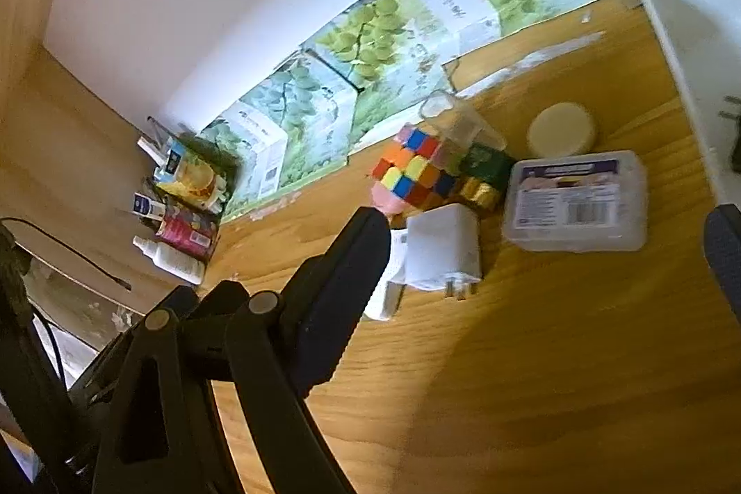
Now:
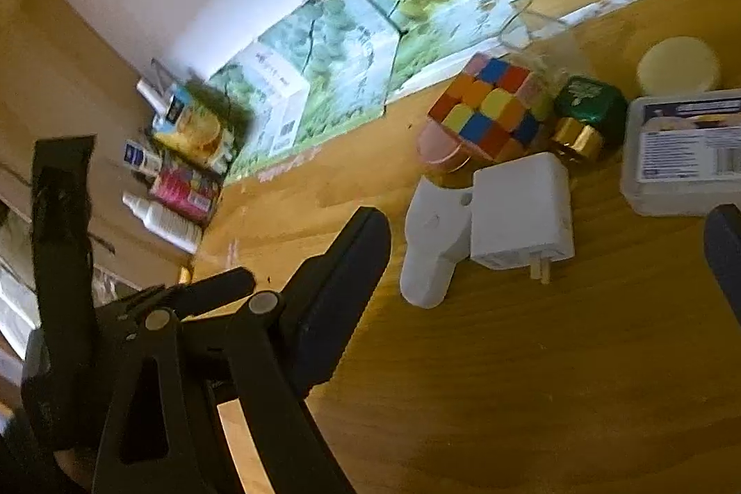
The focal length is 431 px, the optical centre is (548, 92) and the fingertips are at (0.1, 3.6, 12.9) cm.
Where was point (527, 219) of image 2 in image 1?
[443, 254]
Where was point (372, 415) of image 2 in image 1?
[345, 404]
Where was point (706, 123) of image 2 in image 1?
[565, 183]
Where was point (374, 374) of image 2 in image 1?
[346, 372]
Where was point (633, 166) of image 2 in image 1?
[511, 216]
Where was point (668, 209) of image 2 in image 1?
[543, 247]
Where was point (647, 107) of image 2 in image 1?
[524, 169]
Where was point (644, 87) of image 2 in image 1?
[532, 147]
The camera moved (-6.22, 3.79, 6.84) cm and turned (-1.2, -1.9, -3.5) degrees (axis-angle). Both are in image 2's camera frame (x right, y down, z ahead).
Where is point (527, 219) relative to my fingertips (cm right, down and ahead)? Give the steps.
In image 1: (443, 254)
Lens distortion: too large to triangulate
Estimated depth ≈ 22.1 cm
Right of the camera ≈ -1.1 cm
Down from the camera ≈ 6.7 cm
From the fingertips = (right, down, depth) − fingertips = (-1.1, 6.7, 22.1) − (0.1, 3.6, 12.9) = (-1.2, 3.1, 9.2) cm
Would closing now pinch that exact spot? no
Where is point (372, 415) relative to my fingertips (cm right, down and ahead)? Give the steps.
In image 1: (345, 404)
Lens distortion: too large to triangulate
Estimated depth ≈ 20.8 cm
Right of the camera ≈ -11.7 cm
Down from the camera ≈ 21.5 cm
From the fingertips = (right, down, depth) − fingertips = (-11.7, 21.5, 20.8) − (0.1, 3.6, 12.9) = (-11.8, 17.9, 7.9) cm
Would closing now pinch that exact spot? no
